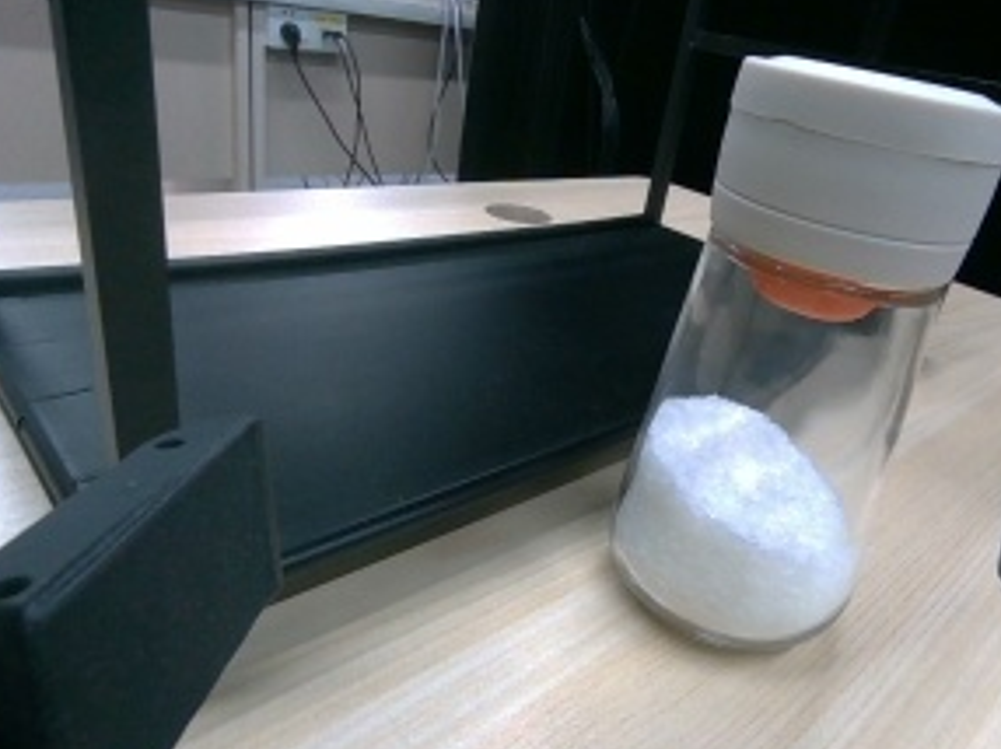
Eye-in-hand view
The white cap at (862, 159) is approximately 4.3 centimeters in width.
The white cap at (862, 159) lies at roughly 16.5 centimeters from the camera.
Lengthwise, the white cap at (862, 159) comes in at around 6.1 centimeters.
